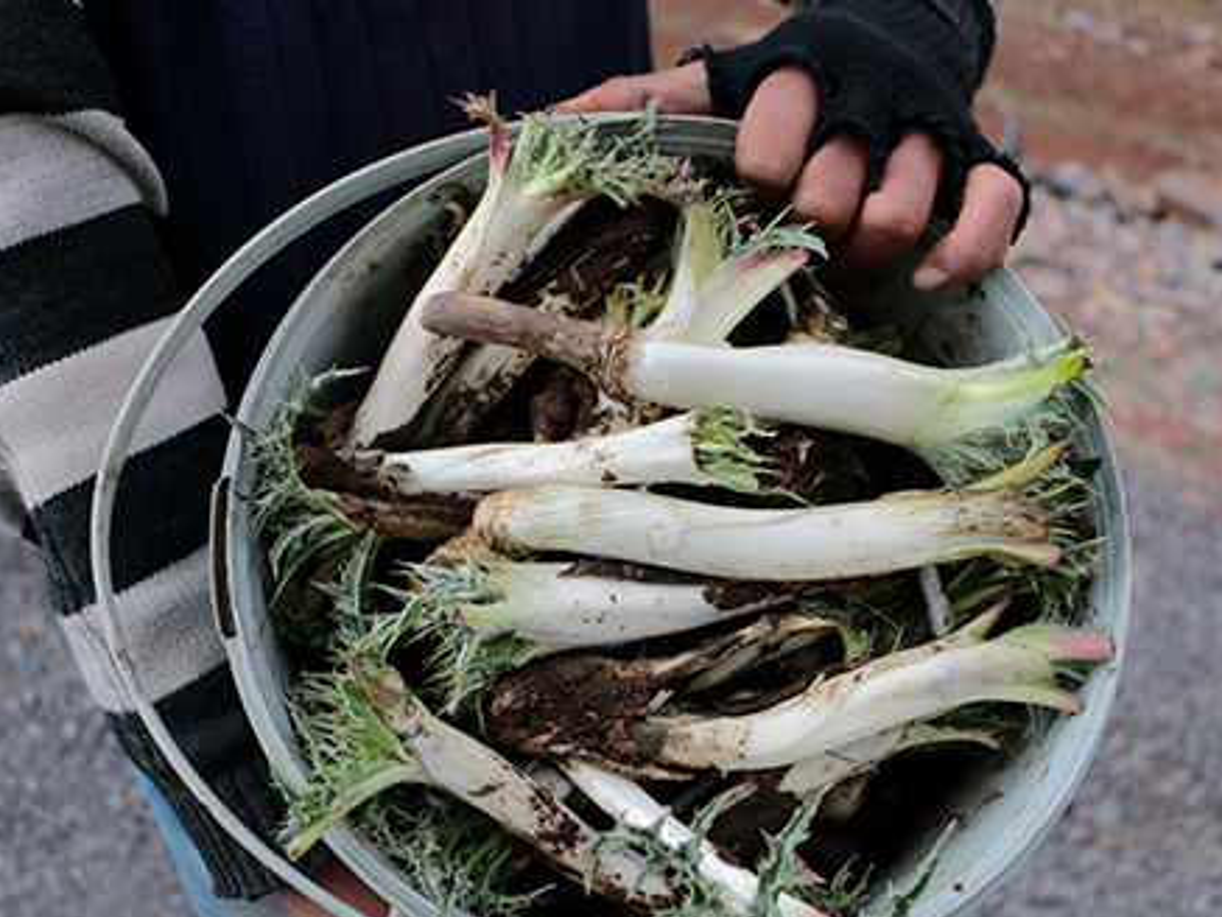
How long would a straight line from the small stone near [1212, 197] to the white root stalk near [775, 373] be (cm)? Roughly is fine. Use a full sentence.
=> Taking depth into account, the small stone near [1212, 197] and the white root stalk near [775, 373] are 78 cm apart.
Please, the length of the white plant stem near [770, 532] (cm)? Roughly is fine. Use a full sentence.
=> The estimated length of the white plant stem near [770, 532] is 17 cm.
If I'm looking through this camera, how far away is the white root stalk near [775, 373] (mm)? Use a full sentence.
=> The white root stalk near [775, 373] appears at a camera distance of 395 mm.
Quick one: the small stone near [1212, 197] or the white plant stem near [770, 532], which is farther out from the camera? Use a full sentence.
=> Ranking the white plant stem near [770, 532] and the small stone near [1212, 197] by depth, the farther comes out as the small stone.
